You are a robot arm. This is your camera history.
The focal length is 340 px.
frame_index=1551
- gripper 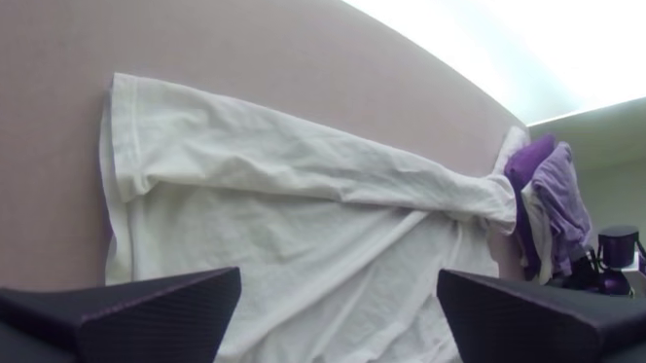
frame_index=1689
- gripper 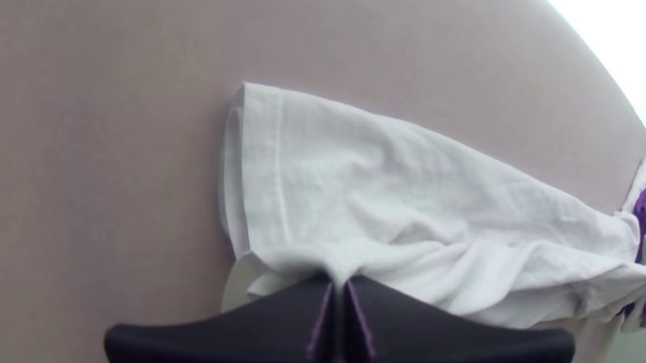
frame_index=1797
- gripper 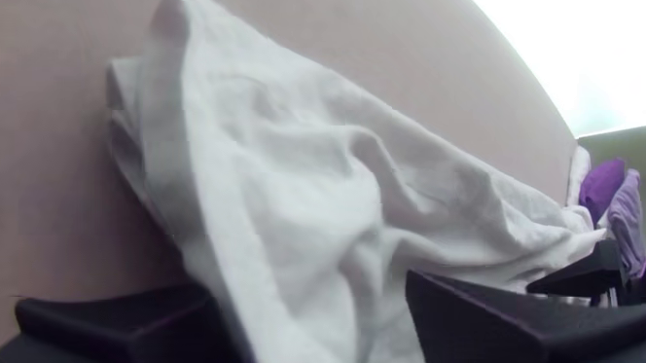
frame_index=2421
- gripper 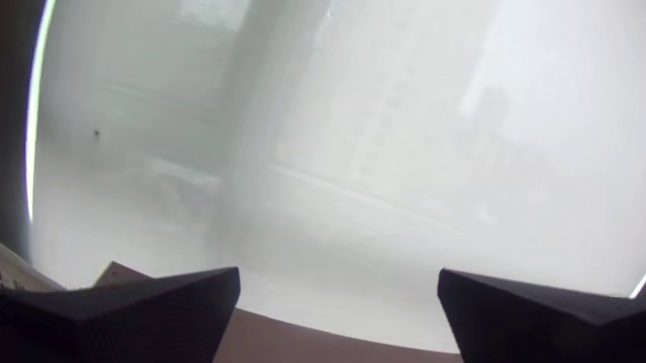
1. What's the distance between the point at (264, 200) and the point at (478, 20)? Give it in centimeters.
About 52 cm.
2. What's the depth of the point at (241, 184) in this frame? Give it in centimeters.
About 61 cm.
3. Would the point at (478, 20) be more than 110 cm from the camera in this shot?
No.
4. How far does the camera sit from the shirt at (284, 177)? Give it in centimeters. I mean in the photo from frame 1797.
About 10 cm.
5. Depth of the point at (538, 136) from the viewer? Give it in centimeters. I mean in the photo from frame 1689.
About 29 cm.
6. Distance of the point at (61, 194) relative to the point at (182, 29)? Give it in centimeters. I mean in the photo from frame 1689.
About 12 cm.
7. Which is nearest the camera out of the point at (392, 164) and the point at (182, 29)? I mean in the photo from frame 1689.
The point at (182, 29).
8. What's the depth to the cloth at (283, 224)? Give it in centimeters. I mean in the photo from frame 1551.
About 32 cm.
